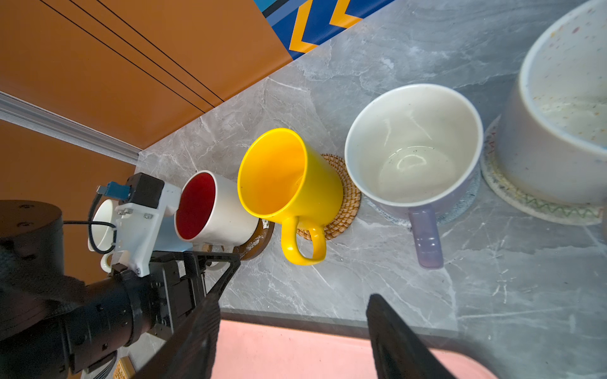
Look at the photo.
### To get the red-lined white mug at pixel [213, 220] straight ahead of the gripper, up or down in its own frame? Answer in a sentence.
For pointing at the red-lined white mug at pixel [213, 220], the required vertical shift in the gripper's frame is down.

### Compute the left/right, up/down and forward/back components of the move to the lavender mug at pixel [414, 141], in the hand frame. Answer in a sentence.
The move that takes the tool tip to the lavender mug at pixel [414, 141], in its own frame, is 12.3 centimetres right, 2.6 centimetres up and 14.9 centimetres forward.

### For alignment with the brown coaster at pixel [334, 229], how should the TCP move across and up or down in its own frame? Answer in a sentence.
In the gripper's own frame, pointing the fingers straight at the brown coaster at pixel [334, 229] calls for a shift of 4.7 centimetres right and 7.1 centimetres down.

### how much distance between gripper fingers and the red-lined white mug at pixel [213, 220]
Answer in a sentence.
Right now, the red-lined white mug at pixel [213, 220] is 17.7 centimetres from the gripper tips.

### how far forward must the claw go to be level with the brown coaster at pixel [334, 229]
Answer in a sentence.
The forward distance from the fingertips along the approach axis to the brown coaster at pixel [334, 229] is 14.0 centimetres.

